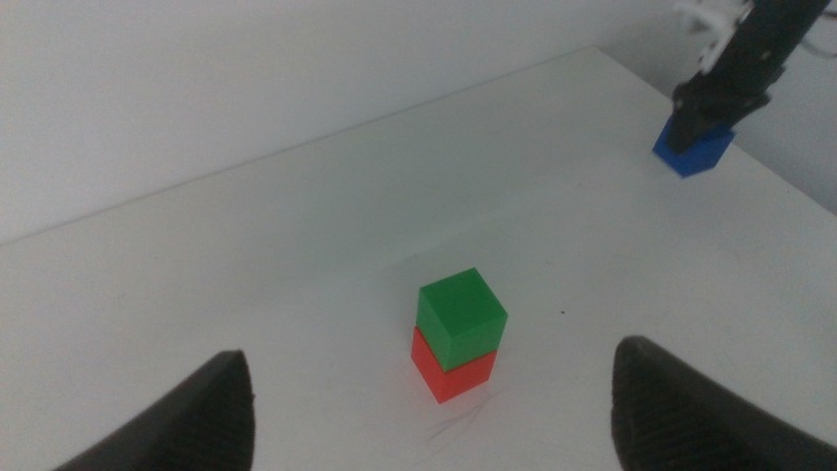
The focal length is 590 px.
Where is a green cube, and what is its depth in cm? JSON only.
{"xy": [461, 321], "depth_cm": 43.6}
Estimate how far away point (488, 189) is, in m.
0.704
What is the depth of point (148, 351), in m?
0.533
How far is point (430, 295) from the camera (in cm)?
45.3
